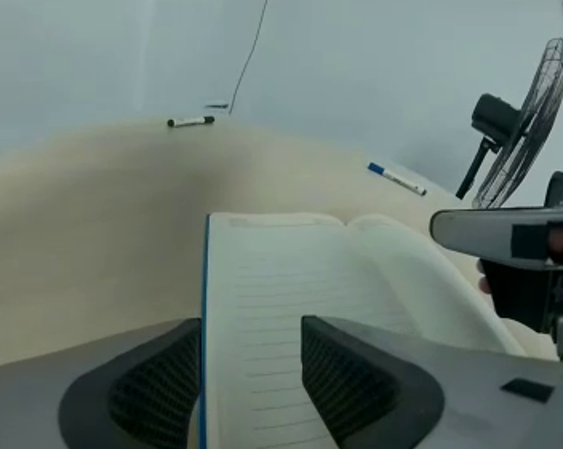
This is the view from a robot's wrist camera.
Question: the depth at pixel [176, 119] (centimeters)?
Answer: Maybe 45.9 centimeters.

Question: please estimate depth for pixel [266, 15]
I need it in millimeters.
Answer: I'd estimate 1097 millimeters.

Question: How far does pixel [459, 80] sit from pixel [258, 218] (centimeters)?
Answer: Just about 165.8 centimeters.

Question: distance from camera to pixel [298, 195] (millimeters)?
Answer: I'd estimate 320 millimeters.

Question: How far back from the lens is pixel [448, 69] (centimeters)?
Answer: Its depth is about 112.7 centimeters.

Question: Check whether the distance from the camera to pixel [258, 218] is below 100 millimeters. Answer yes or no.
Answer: no

